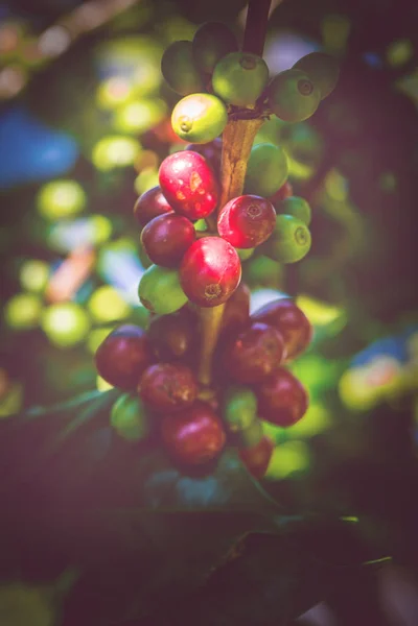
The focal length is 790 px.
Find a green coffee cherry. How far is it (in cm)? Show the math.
Pixel: (240, 78)
Edges: (215, 93), (265, 63)
Size in pixels = sqrt((265 - 215)**2 + (93 - 63)**2) = 58 px
True size ~ 1.2 cm
Depth = focal length * true size / size in pixels = 790 * 1.2 / 58 = 16.3 cm
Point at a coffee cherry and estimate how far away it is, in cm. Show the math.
Pixel: (210, 271)
Edges: (203, 306), (216, 237)
Size in pixels = sqrt((216 - 203)**2 + (306 - 237)**2) = 70 px
True size ~ 1.5 cm
Depth = focal length * true size / size in pixels = 790 * 1.5 / 70 = 16.9 cm
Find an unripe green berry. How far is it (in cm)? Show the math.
Pixel: (161, 290)
Edges: (147, 269), (173, 312)
Size in pixels = sqrt((173 - 147)**2 + (312 - 269)**2) = 50 px
True size ~ 1.2 cm
Depth = focal length * true size / size in pixels = 790 * 1.2 / 50 = 19.0 cm
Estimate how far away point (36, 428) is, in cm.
24.7
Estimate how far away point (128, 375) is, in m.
0.218
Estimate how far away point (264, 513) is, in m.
0.207
